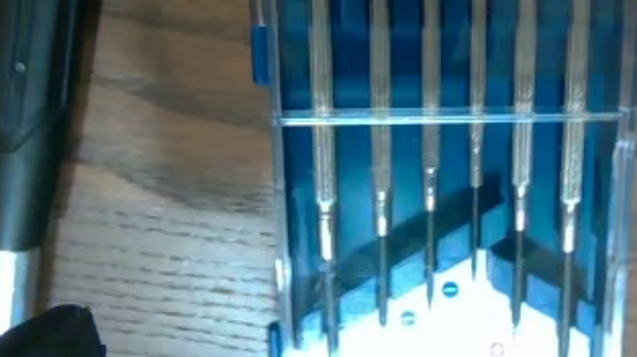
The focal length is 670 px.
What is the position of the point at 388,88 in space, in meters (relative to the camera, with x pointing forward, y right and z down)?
(0.126, 0.014, -0.017)

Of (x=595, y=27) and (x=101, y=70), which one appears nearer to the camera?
(x=595, y=27)

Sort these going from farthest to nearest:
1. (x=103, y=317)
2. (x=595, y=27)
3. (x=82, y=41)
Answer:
(x=103, y=317)
(x=82, y=41)
(x=595, y=27)

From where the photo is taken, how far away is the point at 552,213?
0.435ft

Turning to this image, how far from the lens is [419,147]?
0.130 m

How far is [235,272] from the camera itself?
15.4 cm

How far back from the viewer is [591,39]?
11.9 cm

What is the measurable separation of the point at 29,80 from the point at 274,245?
0.192ft

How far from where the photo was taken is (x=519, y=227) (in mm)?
135

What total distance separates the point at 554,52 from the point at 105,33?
9.0cm

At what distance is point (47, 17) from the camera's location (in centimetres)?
13.0

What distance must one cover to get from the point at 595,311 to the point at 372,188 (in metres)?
0.056

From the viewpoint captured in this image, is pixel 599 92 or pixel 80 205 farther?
pixel 80 205

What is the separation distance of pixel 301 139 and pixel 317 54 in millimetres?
17

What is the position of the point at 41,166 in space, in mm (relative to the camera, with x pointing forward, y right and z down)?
(139, -53, -3)

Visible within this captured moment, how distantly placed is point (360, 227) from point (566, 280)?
0.150 ft

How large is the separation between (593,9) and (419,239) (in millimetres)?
58

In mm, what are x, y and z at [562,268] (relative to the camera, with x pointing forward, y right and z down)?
(137, 52, 19)

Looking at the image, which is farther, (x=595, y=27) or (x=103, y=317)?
(x=103, y=317)

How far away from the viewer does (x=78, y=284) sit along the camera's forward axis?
157 millimetres

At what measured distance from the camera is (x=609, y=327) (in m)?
0.142

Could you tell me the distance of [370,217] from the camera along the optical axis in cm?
13.7

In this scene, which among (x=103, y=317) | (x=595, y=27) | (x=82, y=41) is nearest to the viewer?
(x=595, y=27)
